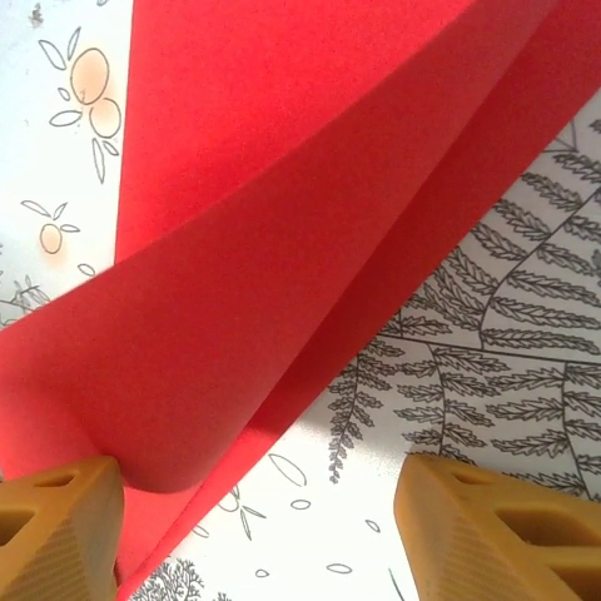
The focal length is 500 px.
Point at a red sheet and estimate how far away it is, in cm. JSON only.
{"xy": [314, 149], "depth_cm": 6.6}
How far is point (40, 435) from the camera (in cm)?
9.1
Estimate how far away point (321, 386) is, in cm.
9.6
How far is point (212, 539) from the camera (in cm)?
12.2
